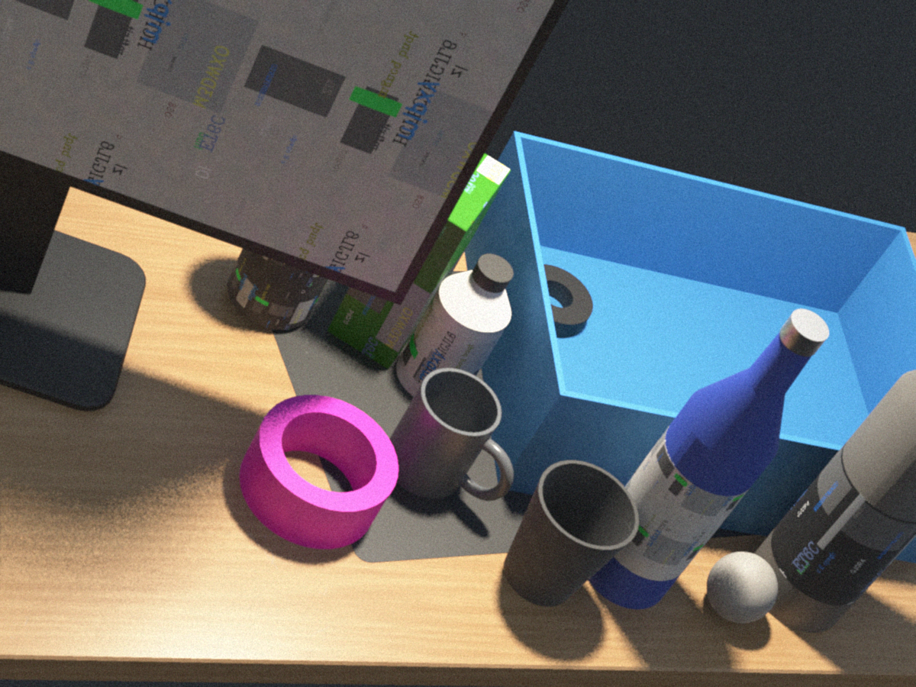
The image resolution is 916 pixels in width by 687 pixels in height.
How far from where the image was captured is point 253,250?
4.901 feet

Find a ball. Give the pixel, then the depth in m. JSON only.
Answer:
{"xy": [742, 587], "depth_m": 1.595}

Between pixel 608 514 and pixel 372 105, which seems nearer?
pixel 372 105

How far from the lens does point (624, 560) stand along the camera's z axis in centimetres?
156.6

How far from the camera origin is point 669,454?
1506 millimetres

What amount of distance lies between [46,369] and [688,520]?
49.4cm

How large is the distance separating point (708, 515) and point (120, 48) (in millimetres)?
549

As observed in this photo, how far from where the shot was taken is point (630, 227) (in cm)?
184.4

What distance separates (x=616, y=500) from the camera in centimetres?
155.2

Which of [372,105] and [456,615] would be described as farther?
[456,615]

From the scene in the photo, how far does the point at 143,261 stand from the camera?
1642 millimetres

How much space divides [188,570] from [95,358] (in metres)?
0.192

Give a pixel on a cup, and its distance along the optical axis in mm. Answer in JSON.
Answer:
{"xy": [582, 513], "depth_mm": 1573}

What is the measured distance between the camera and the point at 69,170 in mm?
1454

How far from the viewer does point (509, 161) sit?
1746mm

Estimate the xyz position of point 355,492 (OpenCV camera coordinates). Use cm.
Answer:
(-7.6, 11.0, 150.0)

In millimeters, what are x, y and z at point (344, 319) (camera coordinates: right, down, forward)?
(-93, -20, 1657)

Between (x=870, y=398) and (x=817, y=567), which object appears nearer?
(x=817, y=567)

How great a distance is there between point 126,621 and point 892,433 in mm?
582
